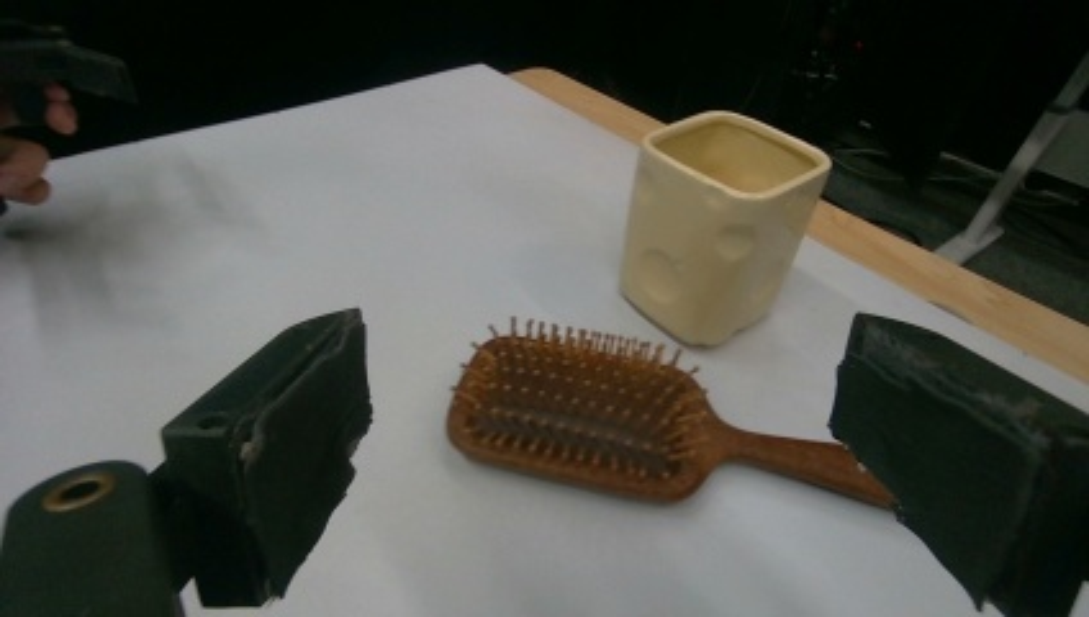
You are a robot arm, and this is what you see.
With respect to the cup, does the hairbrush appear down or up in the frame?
down
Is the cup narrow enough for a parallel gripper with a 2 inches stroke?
no
